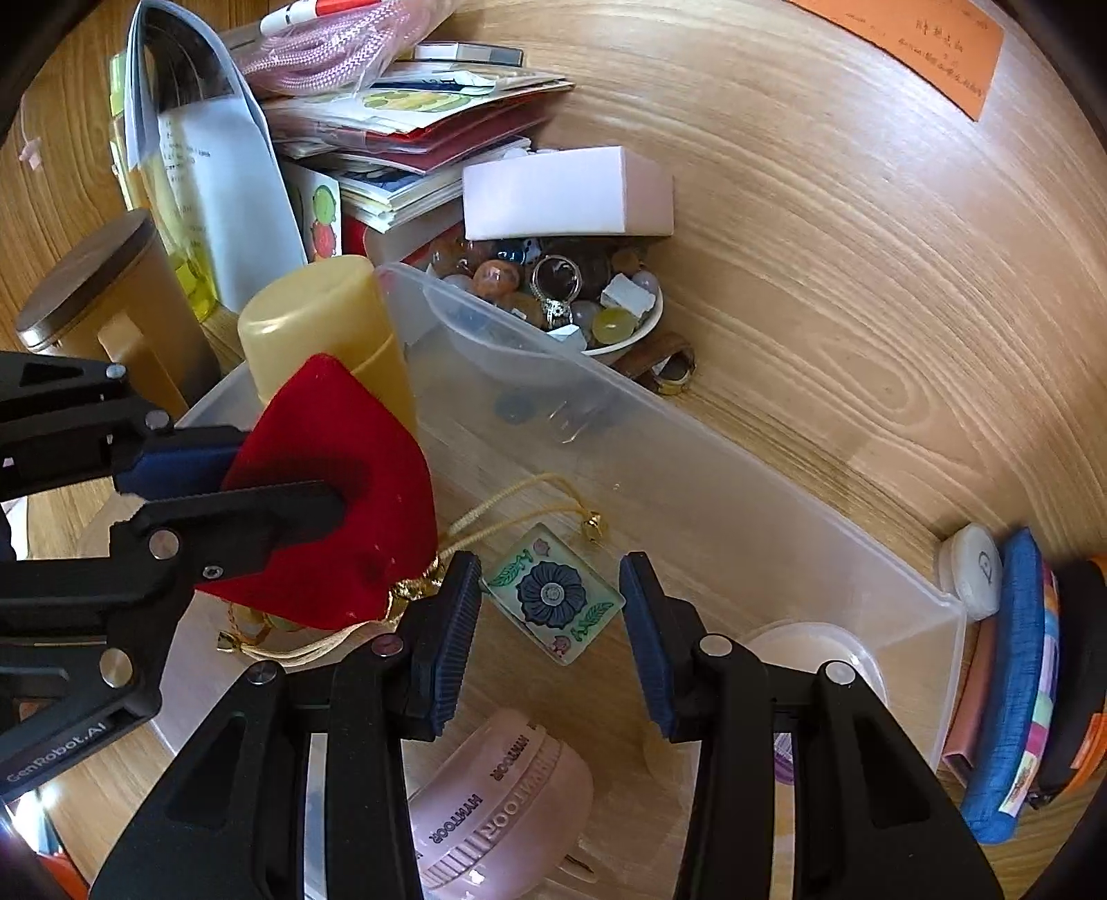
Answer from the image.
Which side of the red pouch is the midpoint between the red pouch and the blue flower seen at [551, 592], left or right?

Right.

If the blue flower seen at [551, 592] drifted to the left in the image and the red pouch didn't move, would the two get closer horizontally?

Yes.

